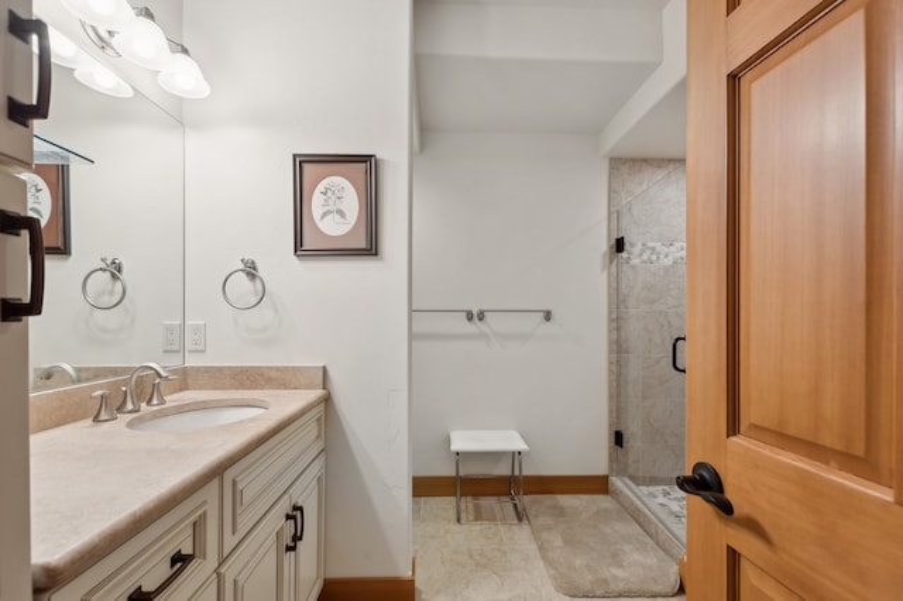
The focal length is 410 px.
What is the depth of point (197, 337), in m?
1.707
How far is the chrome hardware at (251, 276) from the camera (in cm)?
170.8
